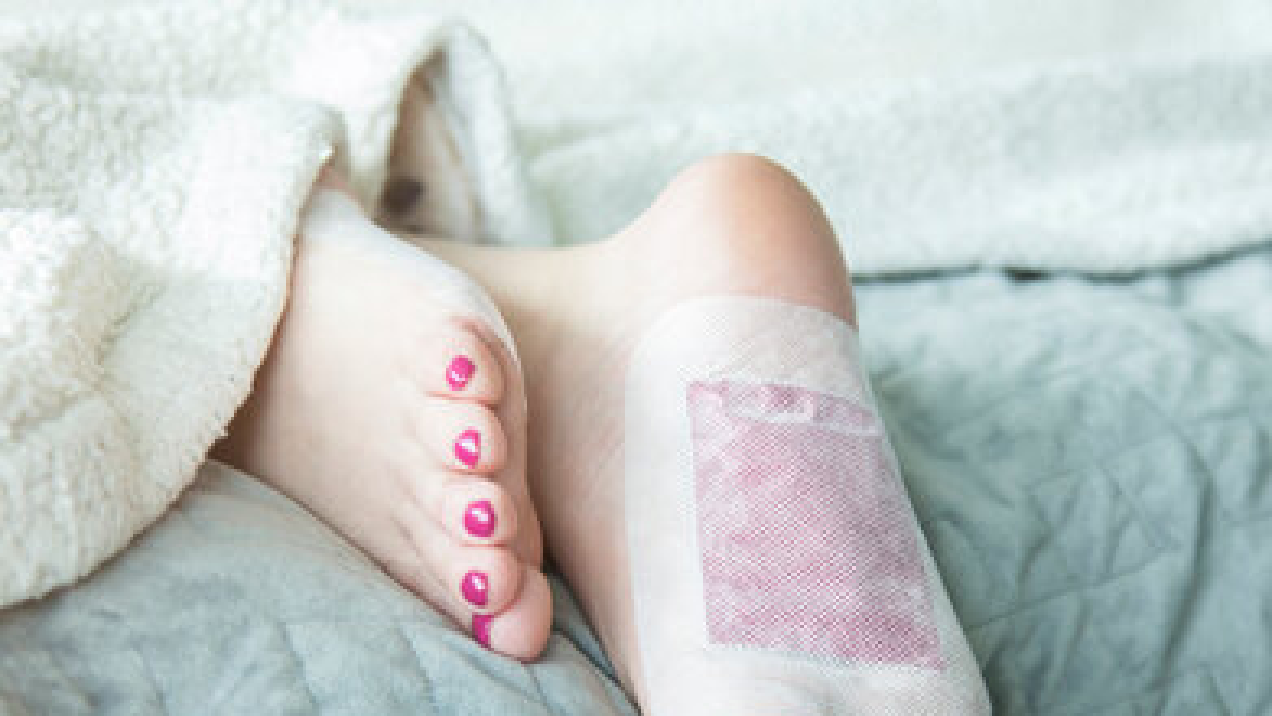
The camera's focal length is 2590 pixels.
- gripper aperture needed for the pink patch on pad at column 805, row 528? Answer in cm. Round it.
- 6 cm.
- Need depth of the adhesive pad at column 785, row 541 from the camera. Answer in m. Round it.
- 0.67 m.
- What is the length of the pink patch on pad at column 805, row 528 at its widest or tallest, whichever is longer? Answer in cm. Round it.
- 8 cm.
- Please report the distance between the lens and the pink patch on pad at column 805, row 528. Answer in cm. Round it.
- 68 cm.
